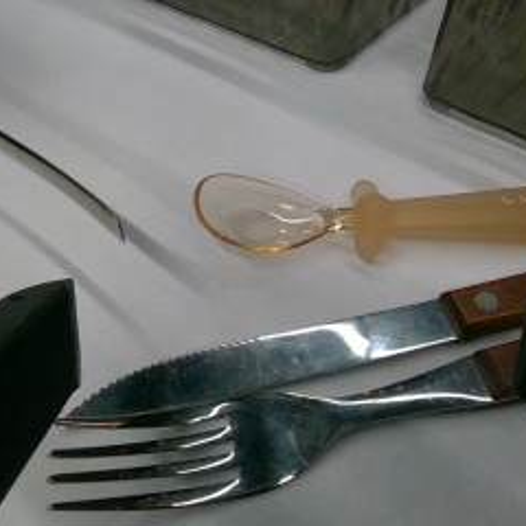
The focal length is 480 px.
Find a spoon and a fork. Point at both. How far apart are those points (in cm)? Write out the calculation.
Spoon: at (255, 213), depth ≈ 16.2 cm
Fork: at (277, 428), depth ≈ 11.7 cm
Gap across the image ≈ 5.8 cm
Depth gap = 16.2 − 11.7 = 4.5 cm
Distance = √(gap across the image² + depth gap²) = √(5.8² + 4.5²) = 7.3 cm
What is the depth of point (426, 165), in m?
0.171
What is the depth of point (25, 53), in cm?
23.4
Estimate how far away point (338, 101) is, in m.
0.195
